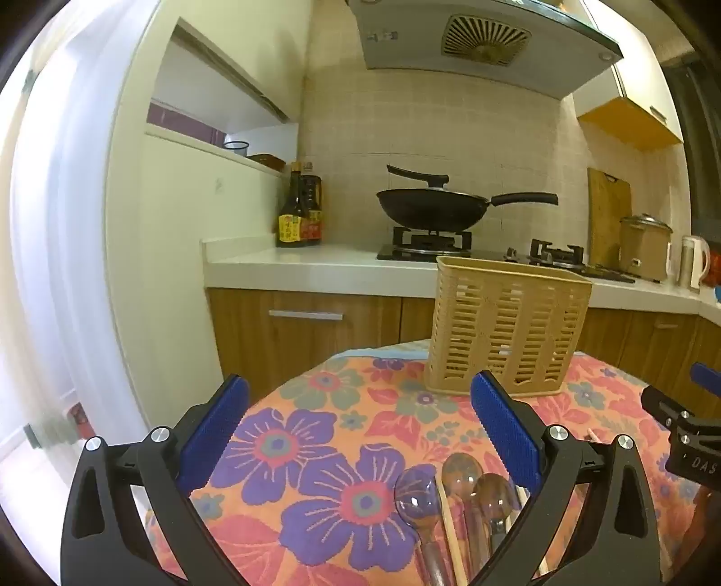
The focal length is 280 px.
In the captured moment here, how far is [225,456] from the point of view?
0.615 feet

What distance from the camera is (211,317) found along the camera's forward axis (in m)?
0.543

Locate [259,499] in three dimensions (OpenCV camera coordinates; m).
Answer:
(-0.073, 0.145, 0.153)

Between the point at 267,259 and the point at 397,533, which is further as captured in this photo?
the point at 267,259

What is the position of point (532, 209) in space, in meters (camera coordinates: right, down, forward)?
(0.704, -0.366, 0.933)

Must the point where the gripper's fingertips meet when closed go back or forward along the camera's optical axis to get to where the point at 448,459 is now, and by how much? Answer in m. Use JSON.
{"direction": "forward", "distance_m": 0.068}

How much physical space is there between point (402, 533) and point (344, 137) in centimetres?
114.2

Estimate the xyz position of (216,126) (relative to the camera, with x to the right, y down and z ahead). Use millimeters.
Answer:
(-580, -697, 854)

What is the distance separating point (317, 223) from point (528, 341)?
31.21 inches

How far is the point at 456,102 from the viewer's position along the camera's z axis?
861 mm

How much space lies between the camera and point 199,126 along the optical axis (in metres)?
0.968

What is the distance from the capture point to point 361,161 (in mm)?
975

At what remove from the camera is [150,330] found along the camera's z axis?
35.7cm

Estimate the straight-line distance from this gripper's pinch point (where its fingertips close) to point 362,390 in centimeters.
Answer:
18.3

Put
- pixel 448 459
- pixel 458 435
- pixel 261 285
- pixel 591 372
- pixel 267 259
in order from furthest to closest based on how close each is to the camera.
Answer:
pixel 267 259, pixel 261 285, pixel 591 372, pixel 458 435, pixel 448 459

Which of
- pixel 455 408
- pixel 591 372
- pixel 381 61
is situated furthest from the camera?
pixel 381 61

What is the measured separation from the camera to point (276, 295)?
0.507m

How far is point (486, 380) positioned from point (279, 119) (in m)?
1.131

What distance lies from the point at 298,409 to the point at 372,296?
0.881 ft

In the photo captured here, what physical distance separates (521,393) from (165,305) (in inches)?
21.75

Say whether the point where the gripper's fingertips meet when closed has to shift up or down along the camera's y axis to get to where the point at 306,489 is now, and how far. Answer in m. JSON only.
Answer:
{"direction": "down", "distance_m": 0.107}

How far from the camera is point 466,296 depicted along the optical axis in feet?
0.853

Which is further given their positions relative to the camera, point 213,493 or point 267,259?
point 267,259

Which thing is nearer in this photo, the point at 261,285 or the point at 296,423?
the point at 296,423

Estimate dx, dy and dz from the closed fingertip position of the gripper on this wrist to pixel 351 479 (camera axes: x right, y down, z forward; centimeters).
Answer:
(-0.7, 10.5, 5.1)

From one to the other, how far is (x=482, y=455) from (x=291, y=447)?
0.550 feet

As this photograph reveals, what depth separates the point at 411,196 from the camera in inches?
24.49
